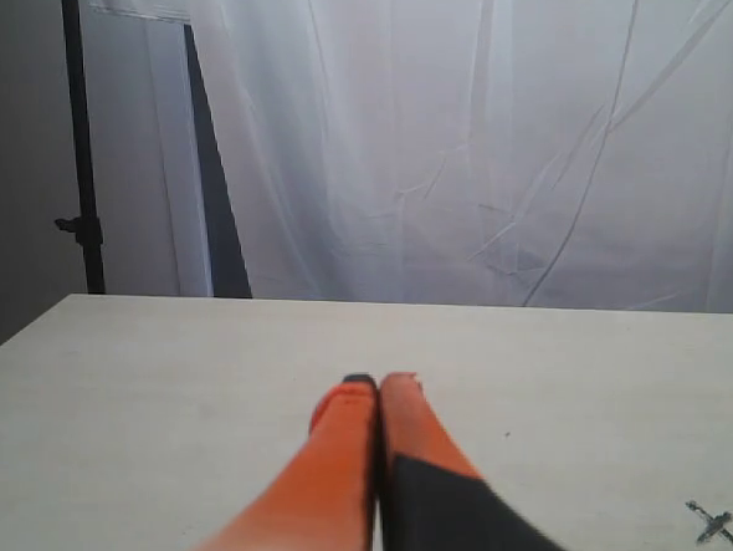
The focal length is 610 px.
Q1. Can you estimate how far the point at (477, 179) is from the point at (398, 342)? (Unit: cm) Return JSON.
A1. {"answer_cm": 28.7}

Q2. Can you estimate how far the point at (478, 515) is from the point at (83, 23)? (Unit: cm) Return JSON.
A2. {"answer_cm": 99.0}

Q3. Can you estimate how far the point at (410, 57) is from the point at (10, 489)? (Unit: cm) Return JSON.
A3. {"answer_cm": 60.5}

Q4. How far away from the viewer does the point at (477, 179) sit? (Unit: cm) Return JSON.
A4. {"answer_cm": 80.8}

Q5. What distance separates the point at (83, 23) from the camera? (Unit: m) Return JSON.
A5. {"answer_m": 0.881}

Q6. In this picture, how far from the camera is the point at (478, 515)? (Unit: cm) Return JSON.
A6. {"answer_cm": 7.2}

